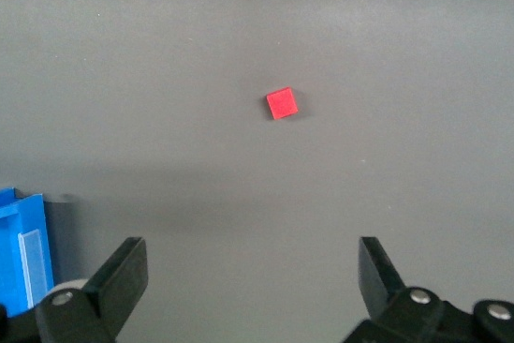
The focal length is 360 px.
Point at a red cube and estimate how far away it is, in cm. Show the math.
Pixel: (282, 102)
Endpoints: (278, 90), (286, 116)
Apparent size = √((286 - 278)² + (116 - 90)²) = 27 px
Actual size ≈ 4.0 cm
Distance from the camera = focal length × actual size / apparent size = 360 × 4.0 / 27 = 53.3 cm
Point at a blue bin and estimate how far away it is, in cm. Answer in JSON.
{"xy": [9, 270], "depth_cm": 59.6}
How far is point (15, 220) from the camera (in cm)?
52.3
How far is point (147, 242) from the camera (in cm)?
58.9
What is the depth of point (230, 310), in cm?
60.4
